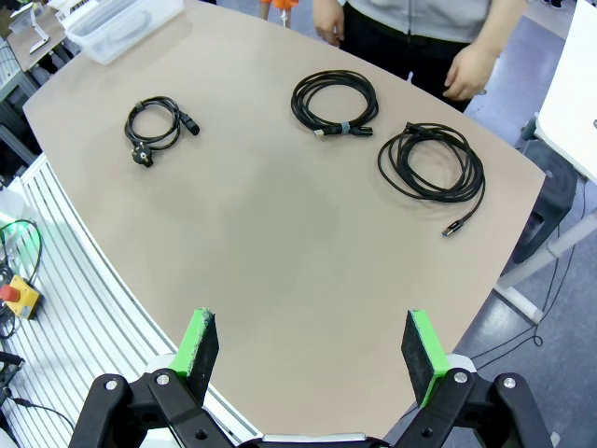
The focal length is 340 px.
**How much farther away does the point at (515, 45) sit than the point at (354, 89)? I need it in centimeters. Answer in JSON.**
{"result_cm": 132.3}

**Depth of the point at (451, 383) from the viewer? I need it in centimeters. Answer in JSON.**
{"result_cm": 9.6}

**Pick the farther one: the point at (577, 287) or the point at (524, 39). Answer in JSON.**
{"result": "point at (524, 39)"}

